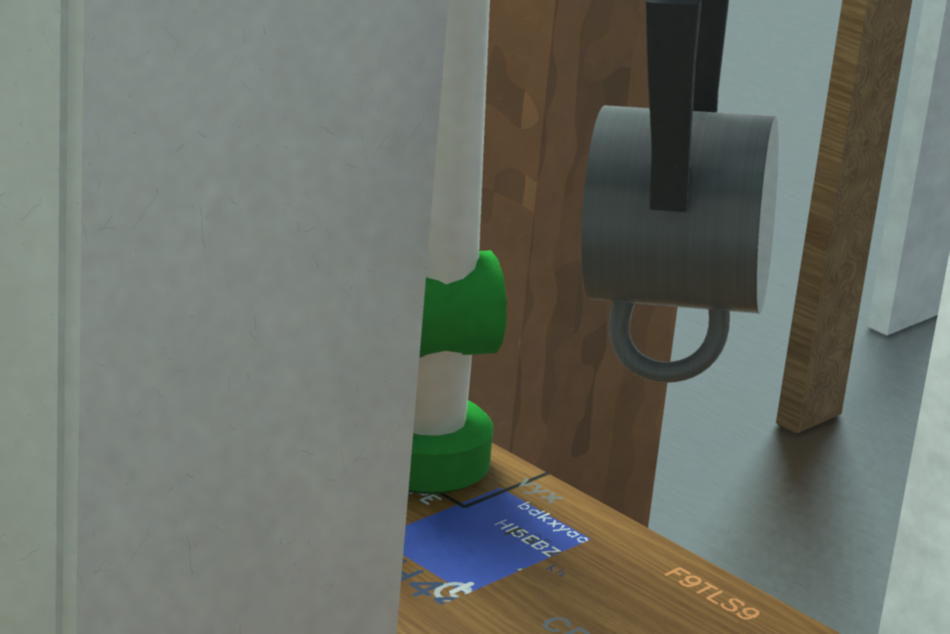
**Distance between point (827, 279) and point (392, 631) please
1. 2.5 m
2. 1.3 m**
1

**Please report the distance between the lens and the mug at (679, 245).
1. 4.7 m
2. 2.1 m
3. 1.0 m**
3

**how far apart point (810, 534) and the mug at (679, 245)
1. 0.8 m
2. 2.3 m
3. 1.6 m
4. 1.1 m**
2

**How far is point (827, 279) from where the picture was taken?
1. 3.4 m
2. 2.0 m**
1

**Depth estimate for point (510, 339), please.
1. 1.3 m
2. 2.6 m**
2

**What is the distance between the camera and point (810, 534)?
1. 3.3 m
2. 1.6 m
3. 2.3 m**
1

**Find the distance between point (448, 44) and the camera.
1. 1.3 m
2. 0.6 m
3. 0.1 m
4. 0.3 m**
1

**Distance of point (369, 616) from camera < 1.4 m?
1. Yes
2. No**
1

